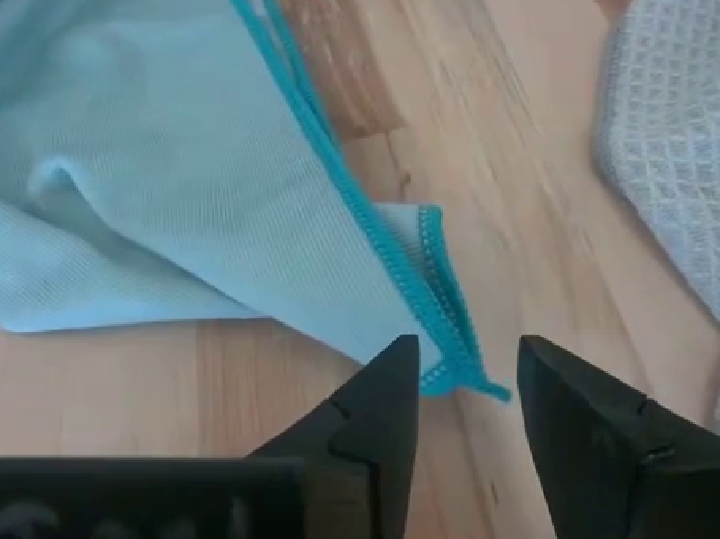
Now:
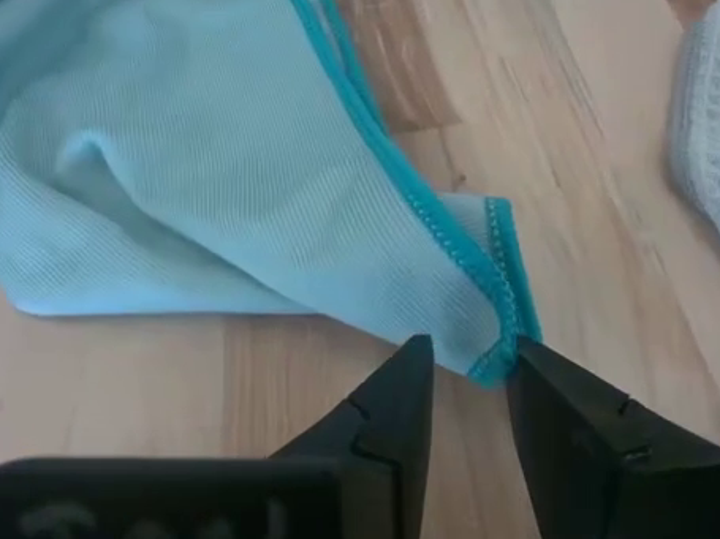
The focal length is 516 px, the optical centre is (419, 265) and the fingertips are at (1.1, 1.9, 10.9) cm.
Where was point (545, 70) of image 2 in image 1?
[481, 69]
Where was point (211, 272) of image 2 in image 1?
[178, 285]
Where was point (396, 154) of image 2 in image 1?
[343, 166]
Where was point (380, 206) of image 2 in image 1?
[328, 217]
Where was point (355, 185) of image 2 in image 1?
[307, 198]
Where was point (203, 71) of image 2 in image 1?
[161, 92]
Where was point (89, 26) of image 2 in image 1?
[49, 53]
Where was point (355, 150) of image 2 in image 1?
[307, 163]
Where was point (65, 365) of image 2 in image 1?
[49, 378]
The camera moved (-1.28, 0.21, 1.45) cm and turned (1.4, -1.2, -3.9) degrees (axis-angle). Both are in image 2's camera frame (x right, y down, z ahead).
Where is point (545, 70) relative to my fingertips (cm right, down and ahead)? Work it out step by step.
Match in image 1: (481, 69)
Lens distortion: small
Corrected for the turn = (481, 69) rotated by (-1.4, 1.2, 3.9) degrees = (504, 88)
Shift in x = 504 - 545 = -41 px
Pixels from centre = 504 - 419 = 85 px
Depth = (focal length * move right - pixels from centre * move ahead) / shift = (516 * (-1.28) - 85 * 1.45) / (-41) = (-660.48 - 123.25) / (-41) = -783.73 / (-41) = 19.1 cm
Right of the camera = (x - centre x) * depth / focal length = (545 - 419) * 19.1 / 516 = 4.7 cm
Down from the camera = (y - centre y) * depth / focal length = (70 - 265) * 19.1 / 516 = -7.2 cm
Offset = (right, down, depth) - fingertips = (4.7, -7.2, 19.1) - (1.1, 1.9, 10.9) = (3.6, -9.1, 8.2) cm
Between the fingers? no
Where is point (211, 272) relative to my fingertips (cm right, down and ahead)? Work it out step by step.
Match in image 1: (178, 285)
Lens distortion: small
Corrected for the turn = (178, 285) rotated by (-1.4, 1.2, 3.9) degrees = (190, 281)
Shift in x = 190 - 211 = -21 px
Pixels from centre = 190 - 419 = -229 px
Depth = (focal length * move right - pixels from centre * move ahead) / shift = (516 * (-1.28) - (-229) * 1.45) / (-21) = (-660.48 - (-332.05)) / (-21) = -328.43 / (-21) = 15.6 cm
Right of the camera = (x - centre x) * depth / focal length = (211 - 419) * 15.6 / 516 = -6.3 cm
Down from the camera = (y - centre y) * depth / focal length = (272 - 265) * 15.6 / 516 = 0.2 cm
Offset = (right, down, depth) - fingertips = (-6.3, 0.2, 15.6) - (1.1, 1.9, 10.9) = (-7.4, -1.7, 4.7) cm
Between the fingers? no
